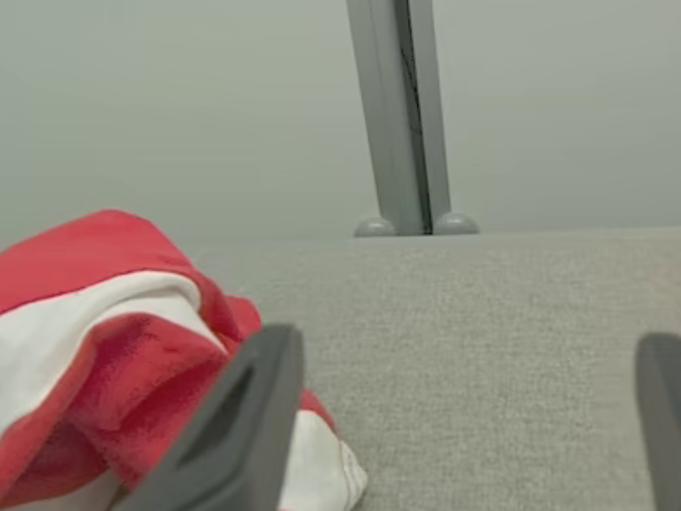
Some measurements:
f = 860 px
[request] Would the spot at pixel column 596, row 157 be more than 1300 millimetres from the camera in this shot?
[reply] No.
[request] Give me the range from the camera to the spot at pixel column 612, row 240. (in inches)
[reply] About 16.1 inches.
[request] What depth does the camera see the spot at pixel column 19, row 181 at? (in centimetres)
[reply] About 82.8 centimetres.
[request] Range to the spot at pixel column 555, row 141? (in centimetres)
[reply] About 69.0 centimetres.
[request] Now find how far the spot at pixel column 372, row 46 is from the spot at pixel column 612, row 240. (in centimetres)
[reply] About 34.1 centimetres.
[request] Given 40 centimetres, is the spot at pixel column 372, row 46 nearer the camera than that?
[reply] No.
